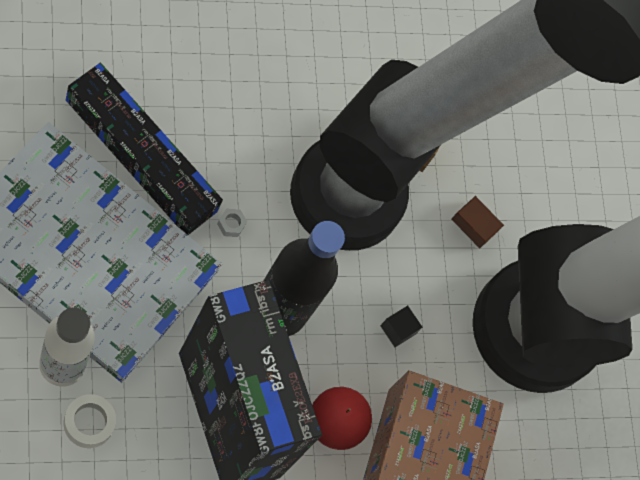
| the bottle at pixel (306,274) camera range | 1.58 m |
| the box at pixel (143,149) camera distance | 1.73 m |
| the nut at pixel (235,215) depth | 1.76 m |
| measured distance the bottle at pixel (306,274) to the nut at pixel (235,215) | 0.20 m |
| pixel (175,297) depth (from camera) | 1.70 m |
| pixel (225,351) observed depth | 1.51 m |
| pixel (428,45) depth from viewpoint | 1.88 m |
